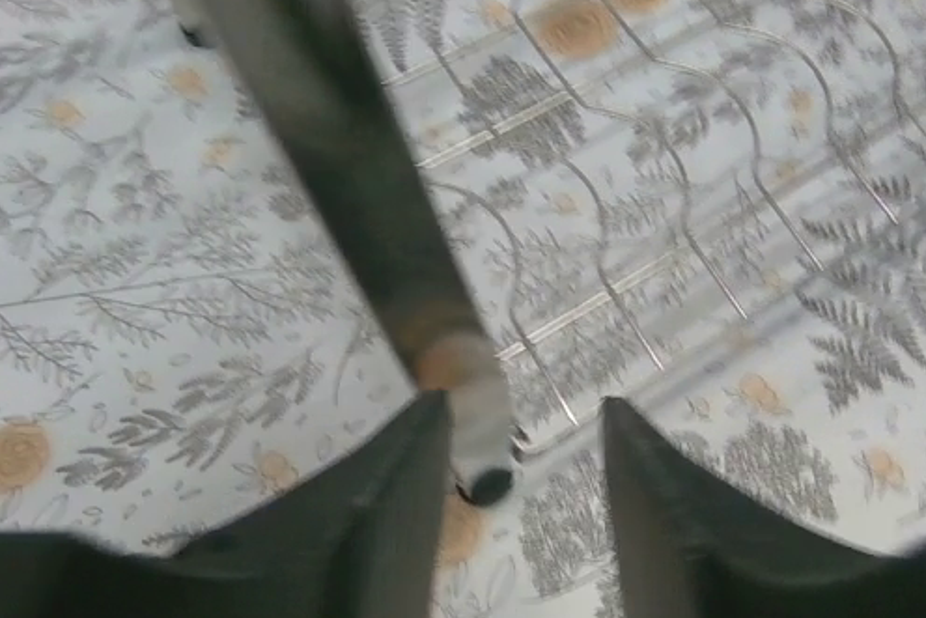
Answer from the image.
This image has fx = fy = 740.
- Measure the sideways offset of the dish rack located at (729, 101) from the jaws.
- 9.8 cm to the right to line up with the dish rack located at (729, 101).
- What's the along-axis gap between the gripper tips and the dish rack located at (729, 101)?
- Close to 23.2 cm.
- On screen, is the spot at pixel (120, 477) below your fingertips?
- Yes.
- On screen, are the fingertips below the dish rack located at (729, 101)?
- Yes.
